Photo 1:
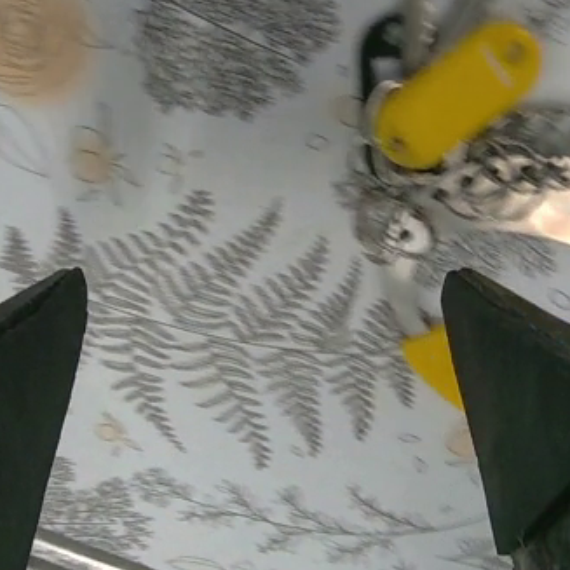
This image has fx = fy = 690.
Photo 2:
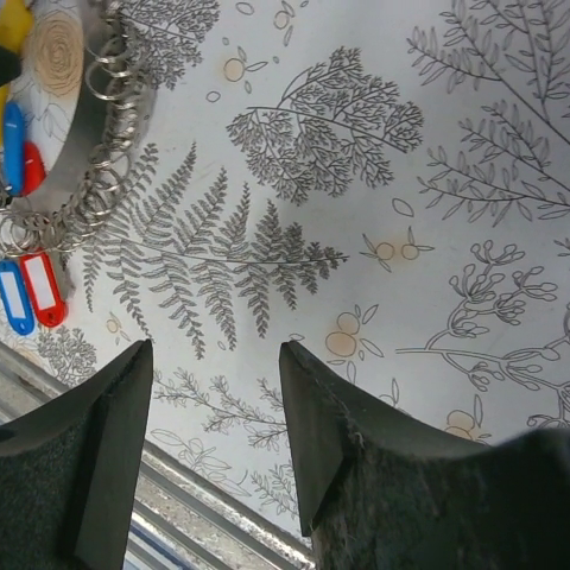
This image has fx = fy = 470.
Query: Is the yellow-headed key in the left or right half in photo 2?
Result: left
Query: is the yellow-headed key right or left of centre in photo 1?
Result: right
